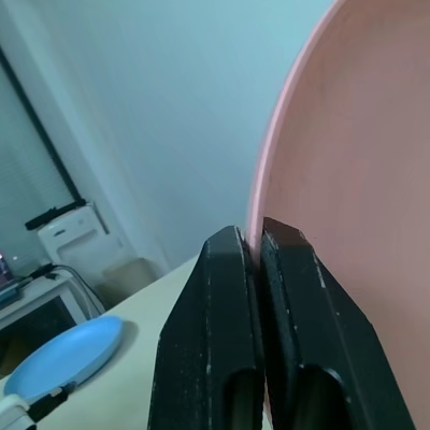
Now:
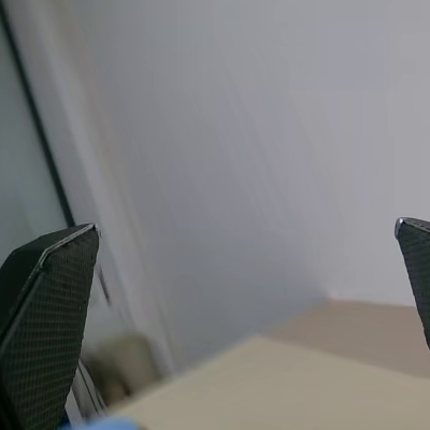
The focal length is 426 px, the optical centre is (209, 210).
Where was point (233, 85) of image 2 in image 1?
out of view
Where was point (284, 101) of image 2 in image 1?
[230, 7]
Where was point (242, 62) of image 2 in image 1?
out of view
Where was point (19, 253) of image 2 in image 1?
on the gripper
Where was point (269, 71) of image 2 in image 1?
out of view
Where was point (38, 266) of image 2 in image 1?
on the gripper
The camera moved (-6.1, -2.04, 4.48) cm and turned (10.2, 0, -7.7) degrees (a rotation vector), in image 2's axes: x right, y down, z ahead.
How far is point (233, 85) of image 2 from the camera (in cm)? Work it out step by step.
Match in image 1: out of view, so can't triangulate
Depth by eye: about 88.7 cm
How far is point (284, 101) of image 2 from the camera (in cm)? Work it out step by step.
Match in image 1: (230, 7)
Lens distortion: small
With the camera's turn undone = (230, 7) rotated by (-10.2, 0, 7.7) degrees = (249, 98)
Disparity in x = 249 - 284 = -35 px
Pixels from centre = 249 - 209 = 40 px
Depth = (focal length * move right - pixels from centre * move ahead) / disparity = (426 * (-6.1) - 40 * 4.48) / (-35) = (-2598.6 - 179.2) / (-35) = -2777.8 / (-35) = 79.4 cm
